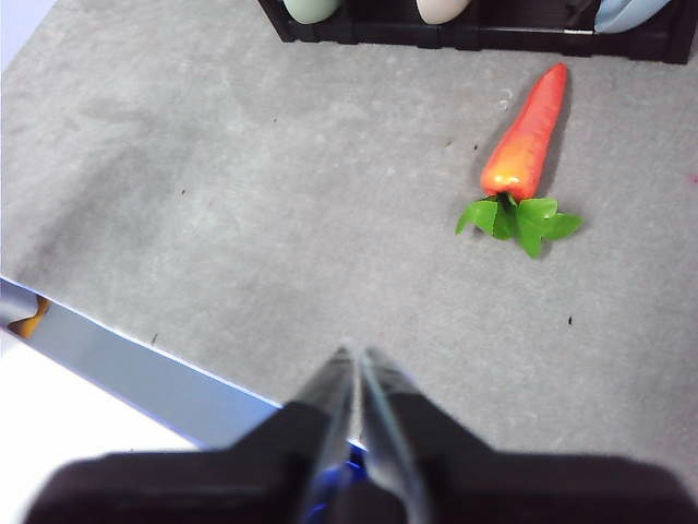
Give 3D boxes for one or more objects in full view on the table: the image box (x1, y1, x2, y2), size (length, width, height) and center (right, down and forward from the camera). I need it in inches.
- orange toy carrot: [456, 63, 582, 258], [6.6, 2.8, 1.5], [5.9, -3.2, 14.4] in

